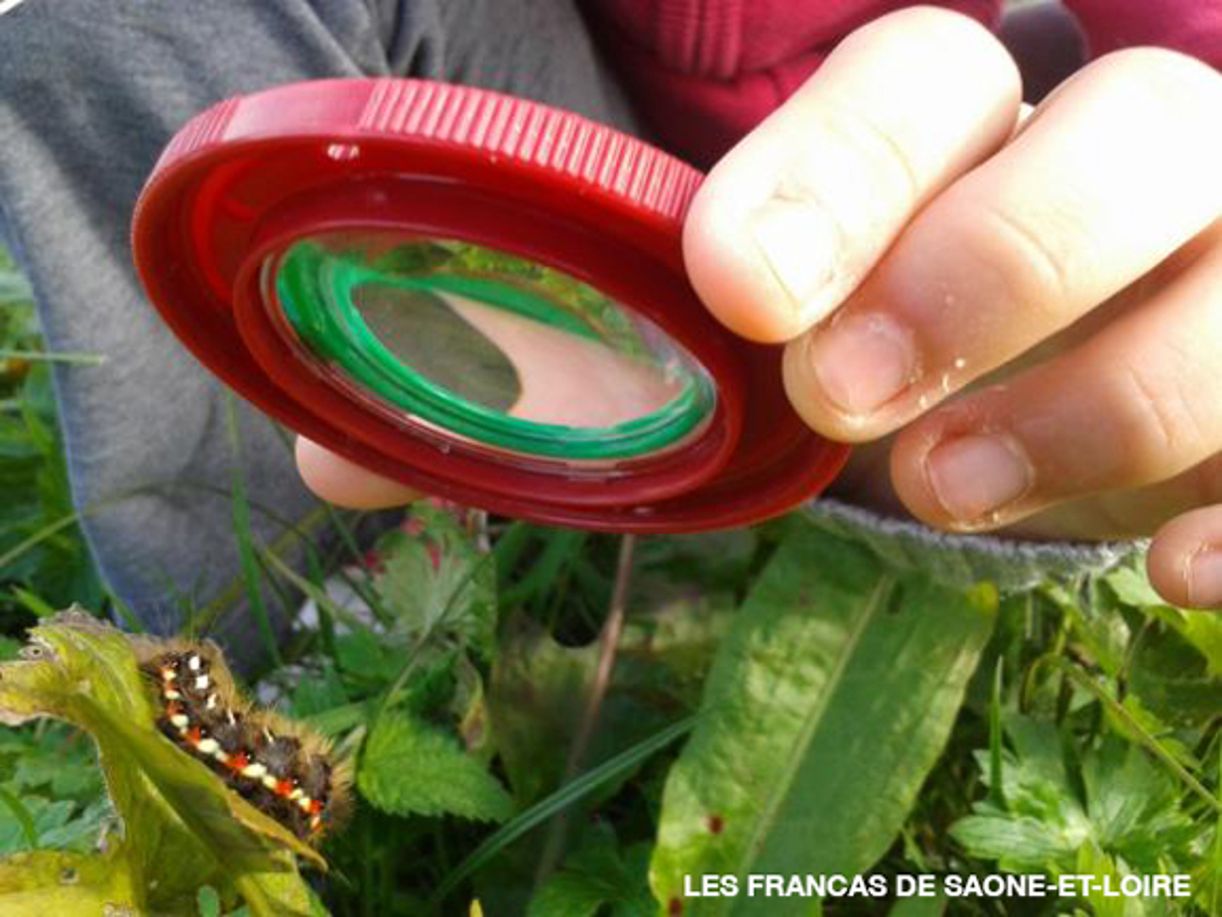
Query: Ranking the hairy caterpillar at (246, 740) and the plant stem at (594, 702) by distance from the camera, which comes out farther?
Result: The plant stem
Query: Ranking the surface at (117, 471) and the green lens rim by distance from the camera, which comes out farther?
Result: The surface at (117, 471)
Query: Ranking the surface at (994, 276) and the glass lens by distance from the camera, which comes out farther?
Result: The glass lens
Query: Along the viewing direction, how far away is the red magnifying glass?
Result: 21.4cm
